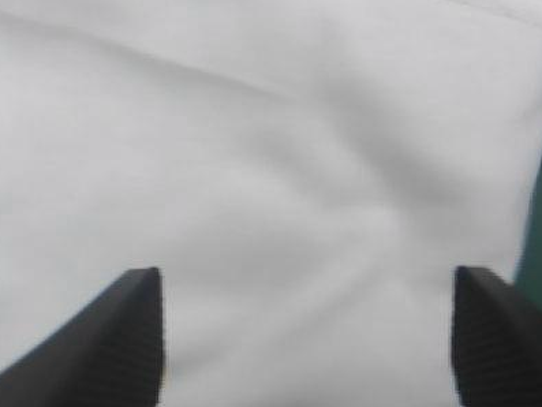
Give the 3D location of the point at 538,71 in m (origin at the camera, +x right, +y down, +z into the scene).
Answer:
(0.089, -0.044, 0.220)

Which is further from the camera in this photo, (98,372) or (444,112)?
(444,112)

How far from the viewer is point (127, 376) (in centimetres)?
10.5

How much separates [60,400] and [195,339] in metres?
0.15

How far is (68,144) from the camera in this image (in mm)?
225

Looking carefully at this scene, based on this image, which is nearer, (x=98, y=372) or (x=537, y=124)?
(x=98, y=372)

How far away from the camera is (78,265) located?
231 millimetres

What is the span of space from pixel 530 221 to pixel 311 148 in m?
0.08

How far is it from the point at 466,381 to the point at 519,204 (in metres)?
0.12

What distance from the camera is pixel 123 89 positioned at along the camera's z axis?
0.722 ft

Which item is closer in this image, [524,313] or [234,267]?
[524,313]

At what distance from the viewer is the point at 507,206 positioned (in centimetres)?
22.2

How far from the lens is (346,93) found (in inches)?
8.38

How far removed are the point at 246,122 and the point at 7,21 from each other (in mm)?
85

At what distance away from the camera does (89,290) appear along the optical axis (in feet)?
0.76

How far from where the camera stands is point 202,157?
0.22 metres

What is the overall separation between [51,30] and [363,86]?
0.10 m

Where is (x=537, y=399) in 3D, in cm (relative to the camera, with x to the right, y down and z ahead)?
(3.3, 2.4, 8.6)

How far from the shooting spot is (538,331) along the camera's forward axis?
0.10 metres

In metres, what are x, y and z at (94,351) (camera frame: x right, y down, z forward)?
(-0.023, 0.019, 0.093)

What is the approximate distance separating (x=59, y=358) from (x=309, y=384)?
0.482 feet
